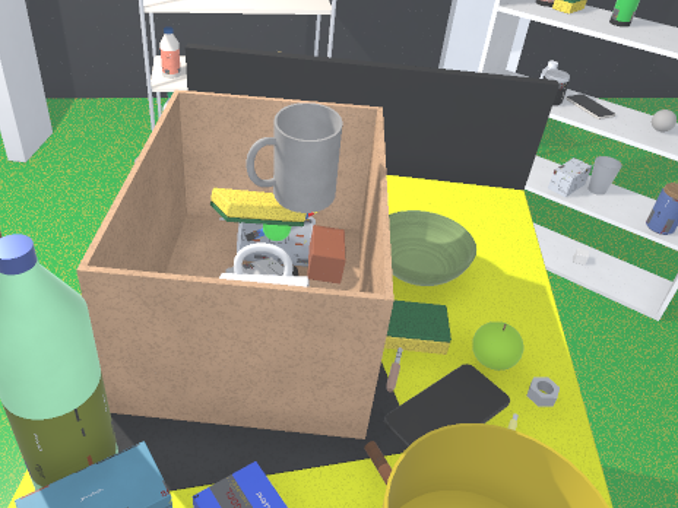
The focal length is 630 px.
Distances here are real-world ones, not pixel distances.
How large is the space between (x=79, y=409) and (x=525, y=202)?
0.859 meters

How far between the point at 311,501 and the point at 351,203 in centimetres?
47.8

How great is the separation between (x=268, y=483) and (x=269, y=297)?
0.200 m

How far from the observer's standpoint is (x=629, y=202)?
218.1cm

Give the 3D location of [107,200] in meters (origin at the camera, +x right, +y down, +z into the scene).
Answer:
(-0.905, -0.209, 2.394)

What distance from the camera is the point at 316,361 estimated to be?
646mm

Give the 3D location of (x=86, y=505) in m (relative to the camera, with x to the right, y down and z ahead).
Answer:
(-0.227, 0.227, 0.555)

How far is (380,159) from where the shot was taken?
2.574 feet

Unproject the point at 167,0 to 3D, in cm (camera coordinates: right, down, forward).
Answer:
(-53.1, -78.6, 189.7)

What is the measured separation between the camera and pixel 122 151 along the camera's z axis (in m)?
2.683

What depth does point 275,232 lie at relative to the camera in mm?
854

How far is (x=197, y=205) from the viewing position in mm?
1006

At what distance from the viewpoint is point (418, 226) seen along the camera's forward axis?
1.006 m

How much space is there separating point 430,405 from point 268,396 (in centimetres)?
20.4

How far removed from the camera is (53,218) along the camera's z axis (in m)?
2.278

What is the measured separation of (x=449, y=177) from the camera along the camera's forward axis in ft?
3.979
